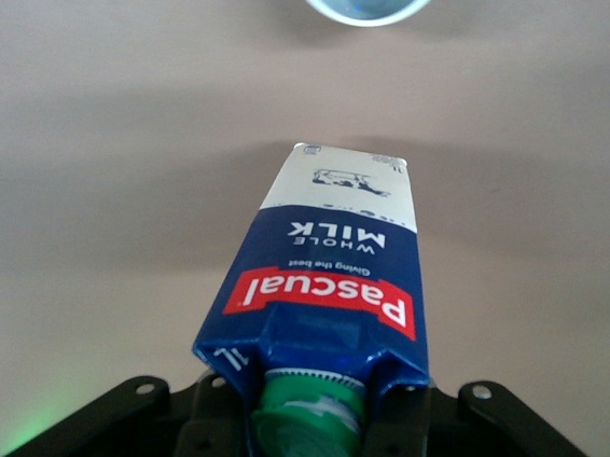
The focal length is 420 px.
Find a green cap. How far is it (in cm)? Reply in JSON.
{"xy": [307, 418], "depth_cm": 9.7}
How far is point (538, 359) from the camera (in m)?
0.408
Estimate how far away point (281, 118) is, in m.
0.320
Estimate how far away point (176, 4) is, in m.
0.290
